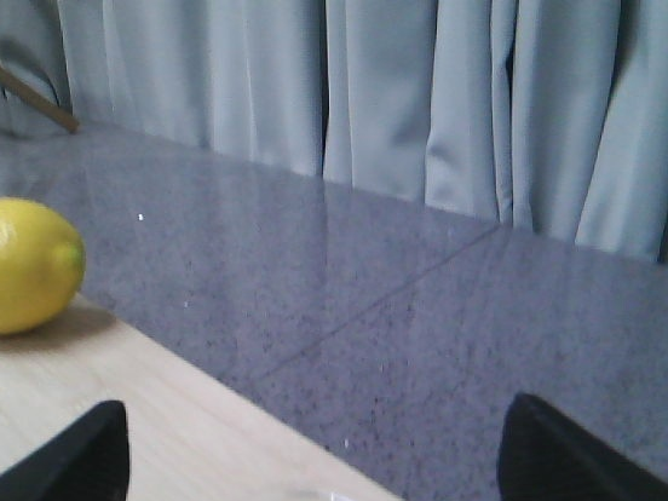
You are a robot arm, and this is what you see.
Prompt: The lemon at (9, 257) — how far ahead of the fingertips along the approach axis? Measure in m.
Response: 0.160

Prompt: Which way, and how far, should the hand shift sideways to be centered on the lemon at (9, 257)? Measure in m.
Response: left by 0.141

